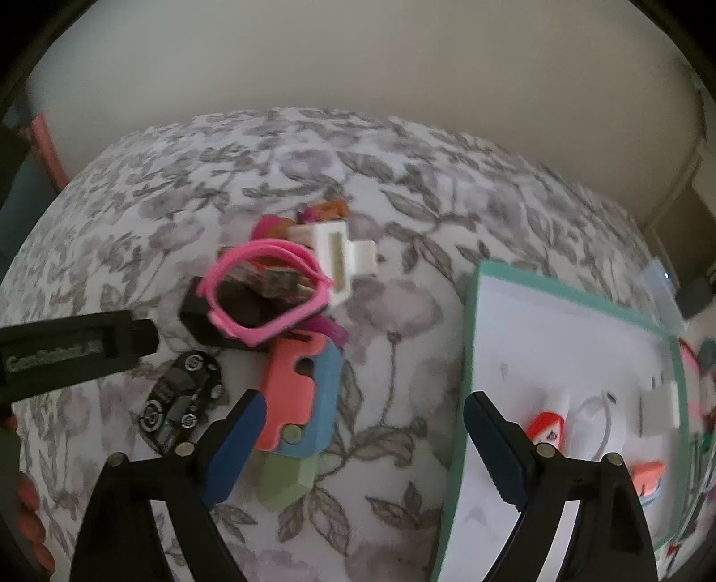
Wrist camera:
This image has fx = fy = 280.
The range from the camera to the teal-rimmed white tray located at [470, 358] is 14.4 centimetres.
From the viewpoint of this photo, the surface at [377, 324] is 18.0 centimetres away.
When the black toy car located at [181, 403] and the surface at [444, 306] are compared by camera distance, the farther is the surface at [444, 306].
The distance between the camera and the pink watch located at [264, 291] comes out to 13.0 centimetres.
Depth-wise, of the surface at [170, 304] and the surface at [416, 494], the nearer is the surface at [416, 494].
